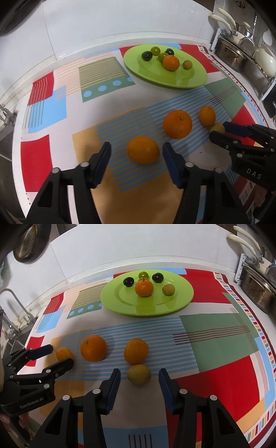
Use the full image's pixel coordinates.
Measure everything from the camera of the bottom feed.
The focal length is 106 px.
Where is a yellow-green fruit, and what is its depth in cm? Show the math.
Location: (139, 374)
Endpoints: (127, 376), (151, 373)
Apparent span = √((151 - 127)² + (376 - 373)²) = 24 px
True span ≈ 2.8 cm
Distance from the camera = focal length × true span / apparent span = 106 × 2.8 / 24 = 12.4 cm
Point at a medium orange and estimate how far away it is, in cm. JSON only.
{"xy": [136, 351], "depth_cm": 12.7}
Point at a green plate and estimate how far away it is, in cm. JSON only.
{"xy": [181, 299], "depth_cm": 18.3}
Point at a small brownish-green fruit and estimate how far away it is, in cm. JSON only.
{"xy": [168, 289], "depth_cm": 19.6}
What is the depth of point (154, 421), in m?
0.10
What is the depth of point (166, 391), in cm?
8.7
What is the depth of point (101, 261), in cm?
25.5
